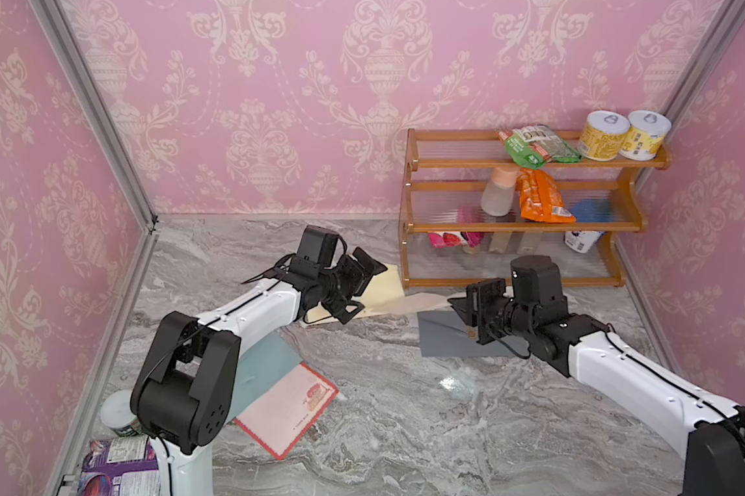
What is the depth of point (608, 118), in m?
0.913
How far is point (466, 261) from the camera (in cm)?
113.5
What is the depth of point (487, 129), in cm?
105.3
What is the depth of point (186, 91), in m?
0.998
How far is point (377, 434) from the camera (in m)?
0.885
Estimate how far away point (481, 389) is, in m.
0.939
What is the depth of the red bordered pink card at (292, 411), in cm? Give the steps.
Edges: (271, 393), (314, 429)
Actual span ≈ 11.1 cm
Span in the image = √((314 − 271)² + (429 − 393)²) = 56 px
Focal length ≈ 480 px
Depth = focal length × actual span / span in the image = 480 × 11.1 / 56 = 95.1 cm
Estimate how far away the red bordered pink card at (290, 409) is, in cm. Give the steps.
Edges: (260, 445), (321, 373)
Actual span ≈ 16.8 cm
Span in the image = √((321 − 260)² + (445 − 373)²) = 94 px
Depth = focal length × actual span / span in the image = 480 × 16.8 / 94 = 85.8 cm
